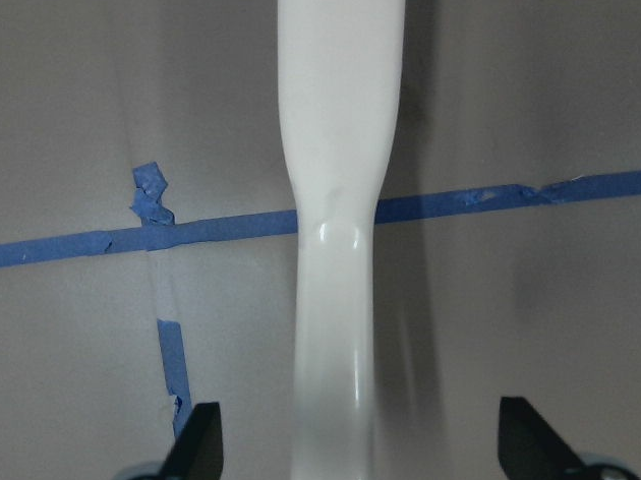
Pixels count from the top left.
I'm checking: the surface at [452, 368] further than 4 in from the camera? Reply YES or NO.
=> YES
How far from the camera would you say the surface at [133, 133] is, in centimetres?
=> About 19.7 cm
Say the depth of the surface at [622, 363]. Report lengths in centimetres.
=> About 20.5 cm
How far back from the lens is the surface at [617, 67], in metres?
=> About 0.190 m
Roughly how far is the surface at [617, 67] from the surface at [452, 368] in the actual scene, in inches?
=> About 5.6 in
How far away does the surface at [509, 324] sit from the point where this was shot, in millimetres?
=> About 203 mm
